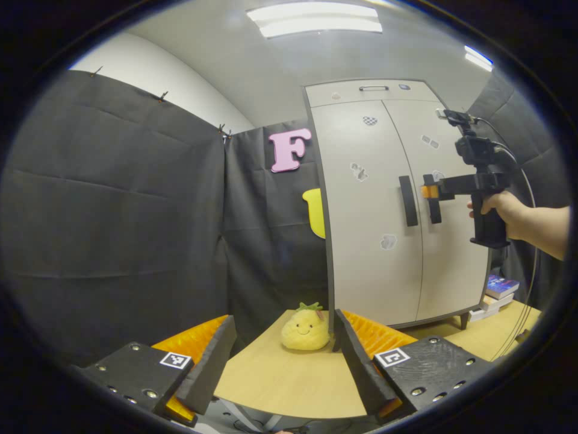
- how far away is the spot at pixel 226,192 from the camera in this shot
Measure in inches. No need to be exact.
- Approximately 46 in
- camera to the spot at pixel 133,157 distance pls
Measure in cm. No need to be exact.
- Approximately 60 cm
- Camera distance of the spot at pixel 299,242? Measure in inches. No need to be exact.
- Approximately 42 in
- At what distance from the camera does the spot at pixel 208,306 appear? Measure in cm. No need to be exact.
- Approximately 86 cm
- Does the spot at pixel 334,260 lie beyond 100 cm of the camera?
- Nope
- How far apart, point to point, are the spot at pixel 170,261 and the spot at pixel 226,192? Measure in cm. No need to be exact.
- Approximately 61 cm
